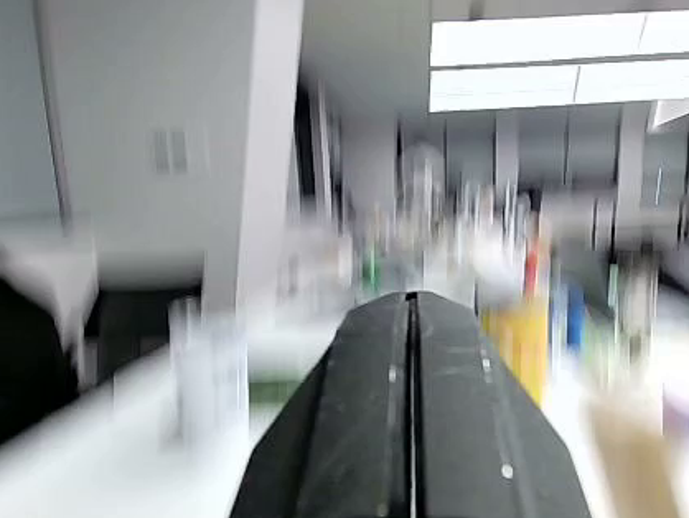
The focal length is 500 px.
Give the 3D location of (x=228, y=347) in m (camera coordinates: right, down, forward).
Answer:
(-0.135, 0.104, 0.604)

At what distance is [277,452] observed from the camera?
6.2cm

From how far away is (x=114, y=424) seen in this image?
77.9 cm

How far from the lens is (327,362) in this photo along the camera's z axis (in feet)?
0.23

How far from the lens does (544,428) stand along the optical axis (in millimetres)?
60

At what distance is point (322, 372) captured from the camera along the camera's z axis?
0.230 ft

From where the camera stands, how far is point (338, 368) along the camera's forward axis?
7.0 centimetres

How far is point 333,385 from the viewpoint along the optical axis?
67 mm

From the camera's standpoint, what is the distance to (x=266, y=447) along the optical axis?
0.06m

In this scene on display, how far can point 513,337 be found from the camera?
0.57 metres

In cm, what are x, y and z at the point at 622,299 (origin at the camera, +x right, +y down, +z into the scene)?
(48.4, 7.0, 81.9)
